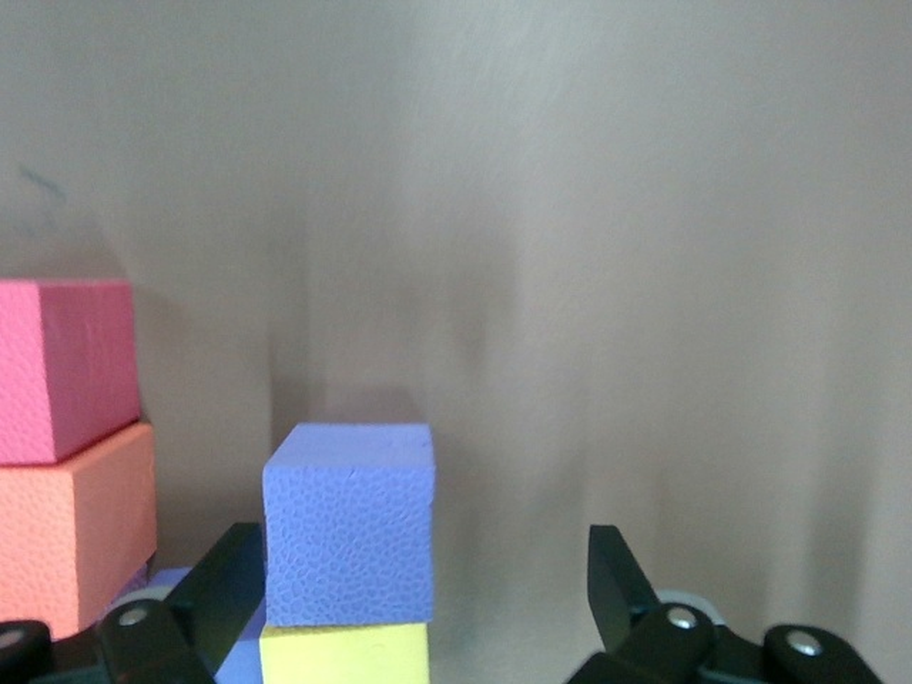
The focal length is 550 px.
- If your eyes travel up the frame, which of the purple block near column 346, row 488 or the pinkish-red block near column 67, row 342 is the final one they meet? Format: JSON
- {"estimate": "the pinkish-red block"}
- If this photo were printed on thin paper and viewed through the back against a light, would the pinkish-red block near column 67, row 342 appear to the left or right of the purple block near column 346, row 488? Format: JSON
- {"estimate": "right"}
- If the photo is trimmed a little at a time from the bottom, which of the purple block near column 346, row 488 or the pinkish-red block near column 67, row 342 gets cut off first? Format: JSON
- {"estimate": "the purple block"}
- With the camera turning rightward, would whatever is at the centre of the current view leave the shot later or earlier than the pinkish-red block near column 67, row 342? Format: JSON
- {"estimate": "later"}
